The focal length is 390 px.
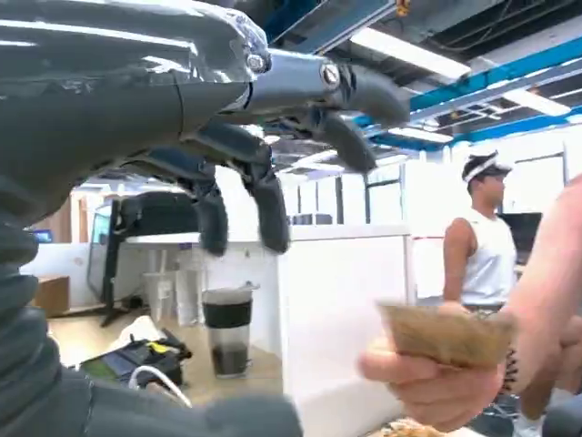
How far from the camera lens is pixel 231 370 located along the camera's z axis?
0.65 m

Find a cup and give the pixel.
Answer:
(226,331)

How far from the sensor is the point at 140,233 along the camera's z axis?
3.102 ft

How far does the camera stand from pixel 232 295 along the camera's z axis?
64.3 cm

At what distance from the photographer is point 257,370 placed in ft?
2.19

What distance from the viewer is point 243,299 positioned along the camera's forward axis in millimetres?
638

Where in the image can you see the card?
[447,335]

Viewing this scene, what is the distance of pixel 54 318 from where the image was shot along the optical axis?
3.930 feet
